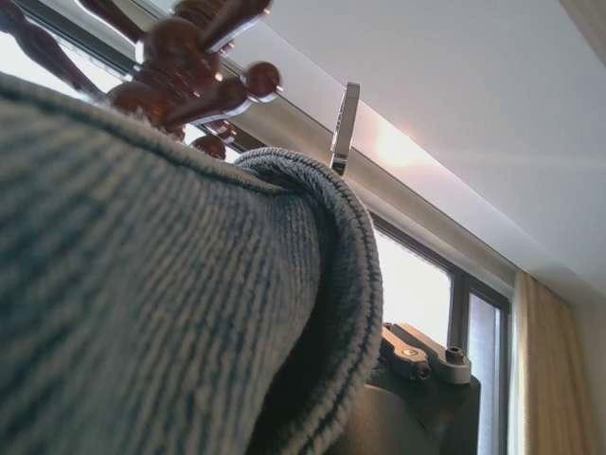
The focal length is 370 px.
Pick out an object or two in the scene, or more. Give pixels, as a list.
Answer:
- denim (171, 285)
- thin metal strip (346, 124)

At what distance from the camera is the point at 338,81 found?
4.072 feet

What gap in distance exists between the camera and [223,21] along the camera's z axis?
0.34 meters

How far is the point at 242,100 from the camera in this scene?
0.30 meters
